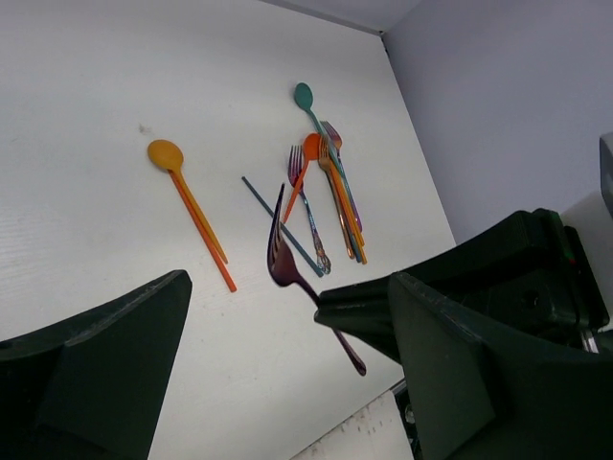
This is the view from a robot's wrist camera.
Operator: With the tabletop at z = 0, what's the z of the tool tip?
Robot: 30.5 cm
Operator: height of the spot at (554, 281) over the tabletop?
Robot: 36.8 cm
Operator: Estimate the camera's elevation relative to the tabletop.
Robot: 42.5 cm
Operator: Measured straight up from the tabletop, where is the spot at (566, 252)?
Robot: 37.1 cm
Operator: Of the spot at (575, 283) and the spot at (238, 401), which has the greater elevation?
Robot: the spot at (575, 283)
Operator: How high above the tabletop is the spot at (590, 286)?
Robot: 37.5 cm
